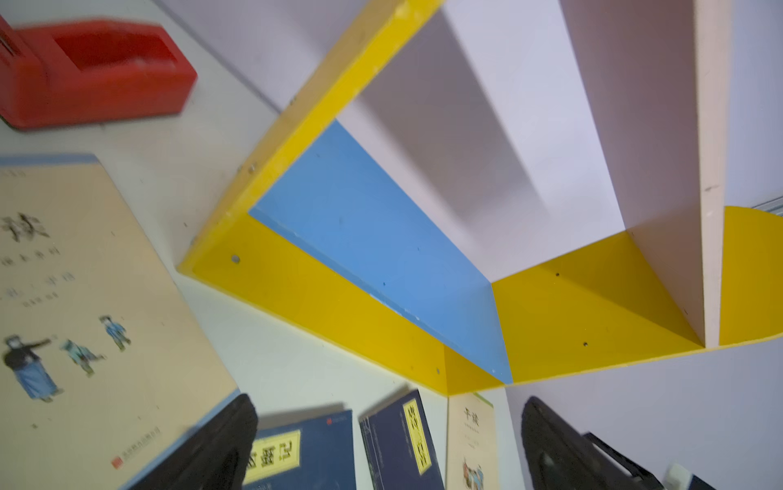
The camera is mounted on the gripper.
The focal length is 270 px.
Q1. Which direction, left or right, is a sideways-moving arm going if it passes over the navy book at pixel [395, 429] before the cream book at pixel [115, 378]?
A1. Left.

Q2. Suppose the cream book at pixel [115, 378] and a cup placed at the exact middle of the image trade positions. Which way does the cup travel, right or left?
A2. Left.

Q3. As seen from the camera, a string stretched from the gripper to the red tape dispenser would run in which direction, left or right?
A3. Left.

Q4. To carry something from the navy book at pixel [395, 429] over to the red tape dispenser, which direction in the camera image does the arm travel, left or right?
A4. Left.

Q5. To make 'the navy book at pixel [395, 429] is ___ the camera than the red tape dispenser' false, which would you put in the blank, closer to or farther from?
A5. Closer to.

